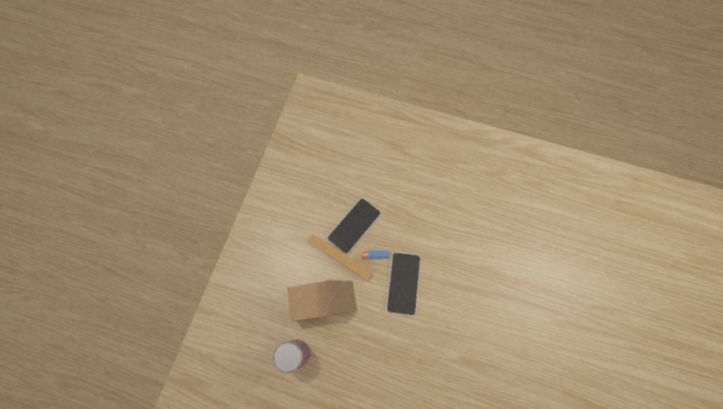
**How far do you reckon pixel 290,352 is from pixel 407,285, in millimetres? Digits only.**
334

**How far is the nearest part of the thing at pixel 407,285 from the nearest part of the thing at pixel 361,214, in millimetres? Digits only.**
90

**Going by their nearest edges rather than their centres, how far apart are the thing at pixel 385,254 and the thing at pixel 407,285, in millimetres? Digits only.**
8

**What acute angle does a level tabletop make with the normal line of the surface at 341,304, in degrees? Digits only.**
27

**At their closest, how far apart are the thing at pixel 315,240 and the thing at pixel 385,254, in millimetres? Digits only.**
16

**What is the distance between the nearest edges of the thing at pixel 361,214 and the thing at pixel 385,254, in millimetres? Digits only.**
25

